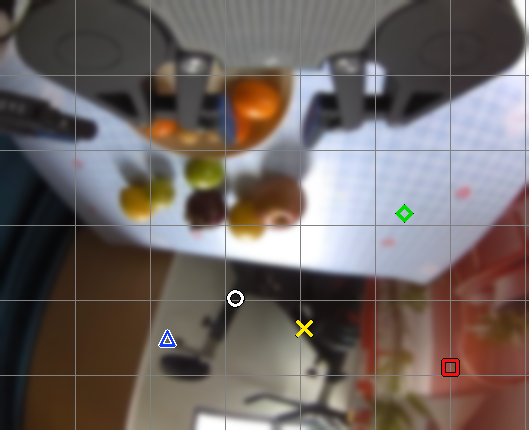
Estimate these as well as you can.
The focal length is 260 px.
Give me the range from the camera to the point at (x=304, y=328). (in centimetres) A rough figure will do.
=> About 104 cm.
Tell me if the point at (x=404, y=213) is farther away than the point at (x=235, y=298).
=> No.
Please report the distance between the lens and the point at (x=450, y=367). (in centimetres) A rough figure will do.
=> About 53 cm.
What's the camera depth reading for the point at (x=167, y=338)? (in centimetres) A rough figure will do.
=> About 104 cm.
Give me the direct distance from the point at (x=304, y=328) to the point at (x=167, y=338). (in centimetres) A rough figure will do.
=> About 62 cm.
